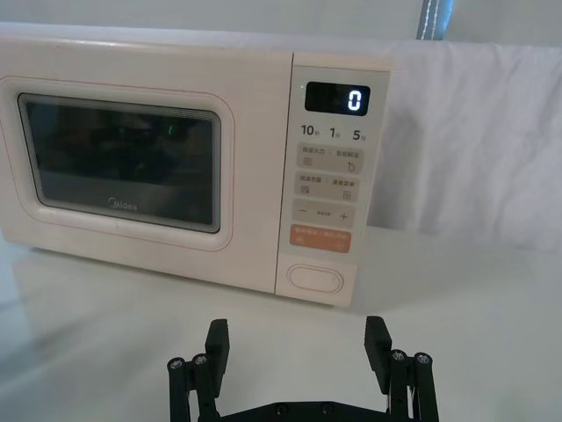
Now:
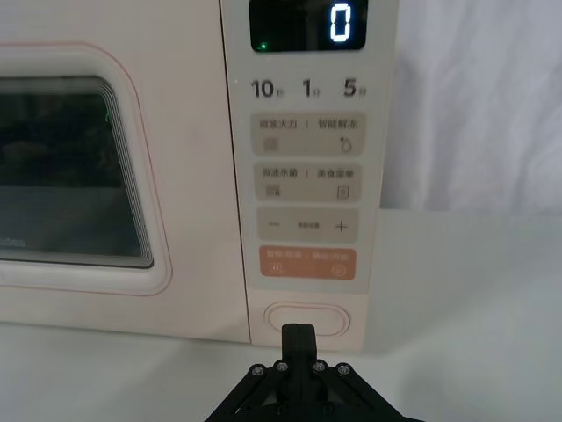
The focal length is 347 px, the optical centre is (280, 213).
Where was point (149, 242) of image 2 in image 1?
[220, 215]
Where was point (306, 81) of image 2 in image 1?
[332, 128]
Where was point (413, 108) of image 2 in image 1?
[414, 151]
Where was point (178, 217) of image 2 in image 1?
[243, 200]
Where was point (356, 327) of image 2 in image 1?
[346, 288]
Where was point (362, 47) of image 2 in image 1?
[365, 114]
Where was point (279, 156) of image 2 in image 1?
[311, 169]
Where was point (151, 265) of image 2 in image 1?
[217, 231]
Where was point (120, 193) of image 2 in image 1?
[208, 181]
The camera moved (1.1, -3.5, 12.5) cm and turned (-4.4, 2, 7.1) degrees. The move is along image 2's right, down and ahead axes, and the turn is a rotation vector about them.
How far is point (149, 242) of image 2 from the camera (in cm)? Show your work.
Match in image 1: (220, 215)
Lens distortion: small
Corrected for the turn = (220, 215) rotated by (4.4, -2, -7.1) degrees = (206, 197)
Shift in x = 206 - 149 = 57 px
Pixels from centre = 206 - 280 = -74 px
Depth = (focal length × move right - pixels from centre × move ahead) / shift = (347 × 1.1 - (-74) × 12.5) / 57 = (381.7 - (-925)) / 57 = 1306.7 / 57 = 22.9 cm
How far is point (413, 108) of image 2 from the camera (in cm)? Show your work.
Match in image 1: (414, 151)
Lens distortion: small
Corrected for the turn = (414, 151) rotated by (4.4, -2, -7.1) degrees = (392, 109)
Shift in x = 392 - 413 = -21 px
Pixels from centre = 392 - 280 = 112 px
Depth = (focal length × move right - pixels from centre × move ahead) / shift = (347 × 1.1 - 112 × 12.5) / (-21) = (381.7 - 1400) / (-21) = -1018.3 / (-21) = 48.5 cm
